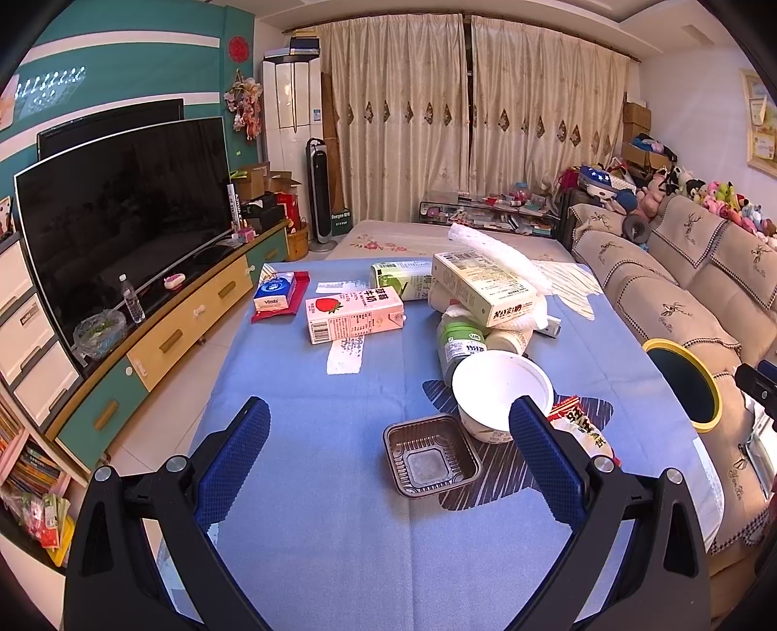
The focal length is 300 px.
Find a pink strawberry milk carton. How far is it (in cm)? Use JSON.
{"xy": [355, 313], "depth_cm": 37.1}
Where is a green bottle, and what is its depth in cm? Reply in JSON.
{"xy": [459, 342], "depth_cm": 30.4}
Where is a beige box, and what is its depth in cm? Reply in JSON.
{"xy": [483, 289], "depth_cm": 31.1}
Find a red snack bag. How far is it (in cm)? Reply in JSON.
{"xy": [581, 430], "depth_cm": 24.3}
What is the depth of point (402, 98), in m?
2.240
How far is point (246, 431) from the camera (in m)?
0.086
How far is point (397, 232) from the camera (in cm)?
238.7
